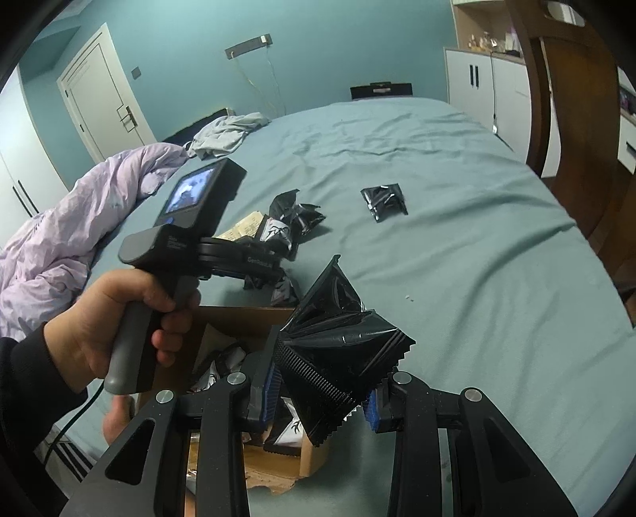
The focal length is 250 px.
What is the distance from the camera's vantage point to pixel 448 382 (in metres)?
0.189

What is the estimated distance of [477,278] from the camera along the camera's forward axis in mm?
242

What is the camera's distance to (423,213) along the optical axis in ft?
1.063

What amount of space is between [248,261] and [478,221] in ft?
1.002

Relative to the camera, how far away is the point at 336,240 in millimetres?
335

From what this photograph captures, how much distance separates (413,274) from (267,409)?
243 millimetres

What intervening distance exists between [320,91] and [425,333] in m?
1.786

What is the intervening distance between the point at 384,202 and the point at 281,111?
1.663 meters

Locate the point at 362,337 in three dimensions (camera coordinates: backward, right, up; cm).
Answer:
(-8.1, 1.5, -2.3)

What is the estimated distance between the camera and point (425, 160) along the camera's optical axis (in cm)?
41.5

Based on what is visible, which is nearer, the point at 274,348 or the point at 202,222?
the point at 274,348

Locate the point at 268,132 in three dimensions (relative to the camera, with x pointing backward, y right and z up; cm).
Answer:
(-74.2, -17.5, 47.5)

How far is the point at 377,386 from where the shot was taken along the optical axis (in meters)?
0.077

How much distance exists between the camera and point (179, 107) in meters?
1.429

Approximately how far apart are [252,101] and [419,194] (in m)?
1.717

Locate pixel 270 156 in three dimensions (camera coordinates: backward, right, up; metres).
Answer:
(-0.576, -0.123, 0.291)

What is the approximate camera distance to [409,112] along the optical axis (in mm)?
620

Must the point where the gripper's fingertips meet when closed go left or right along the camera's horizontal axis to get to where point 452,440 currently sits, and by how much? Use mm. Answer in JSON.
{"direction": "right", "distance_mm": 42}

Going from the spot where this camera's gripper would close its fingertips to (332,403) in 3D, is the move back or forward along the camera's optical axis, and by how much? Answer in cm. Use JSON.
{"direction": "back", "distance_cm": 4.7}

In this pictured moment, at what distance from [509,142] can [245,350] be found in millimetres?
1450

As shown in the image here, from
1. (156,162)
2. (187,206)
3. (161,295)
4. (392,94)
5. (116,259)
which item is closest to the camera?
(161,295)

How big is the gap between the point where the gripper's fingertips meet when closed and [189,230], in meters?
0.123

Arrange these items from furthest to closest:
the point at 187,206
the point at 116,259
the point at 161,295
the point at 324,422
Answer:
the point at 116,259 → the point at 187,206 → the point at 161,295 → the point at 324,422

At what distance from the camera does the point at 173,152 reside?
2.413 feet

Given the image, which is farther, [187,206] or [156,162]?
[156,162]

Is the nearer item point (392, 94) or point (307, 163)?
point (307, 163)

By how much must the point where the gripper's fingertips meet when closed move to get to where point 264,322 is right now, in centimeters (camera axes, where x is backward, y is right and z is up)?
(-9.6, -5.2, -1.4)
